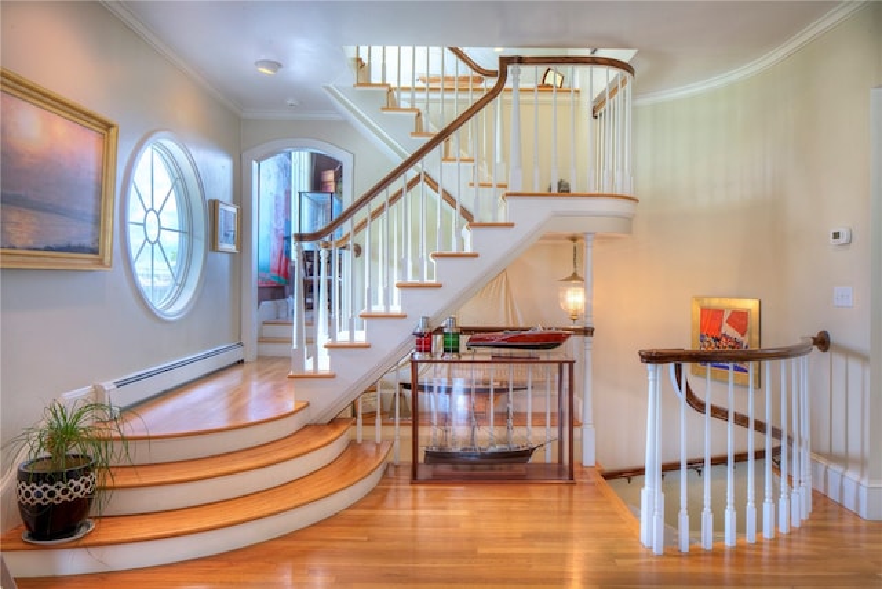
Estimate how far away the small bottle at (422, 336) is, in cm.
336.9
